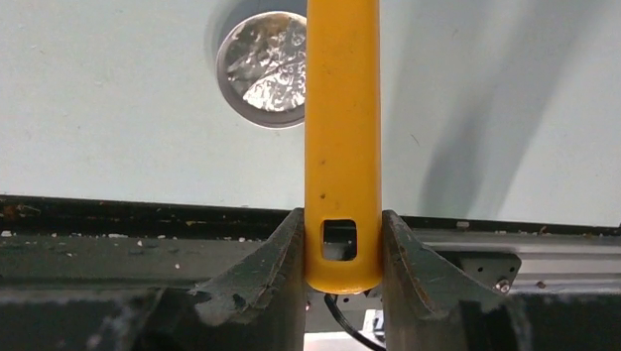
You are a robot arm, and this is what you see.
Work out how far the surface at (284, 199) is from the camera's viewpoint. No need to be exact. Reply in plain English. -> Measured from the camera, the surface at (284, 199) is 38 cm away.
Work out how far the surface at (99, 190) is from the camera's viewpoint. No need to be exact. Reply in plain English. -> Measured from the camera, the surface at (99, 190) is 35 cm away.
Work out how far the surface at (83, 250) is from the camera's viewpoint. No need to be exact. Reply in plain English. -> Measured from the camera, the surface at (83, 250) is 37 cm away.
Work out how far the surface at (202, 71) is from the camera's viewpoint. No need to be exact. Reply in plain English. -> Measured from the camera, the surface at (202, 71) is 31 cm away.
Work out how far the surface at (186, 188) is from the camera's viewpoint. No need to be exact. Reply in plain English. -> Measured from the camera, the surface at (186, 188) is 36 cm away.
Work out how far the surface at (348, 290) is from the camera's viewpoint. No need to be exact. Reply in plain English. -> Measured from the camera, the surface at (348, 290) is 12 cm away.
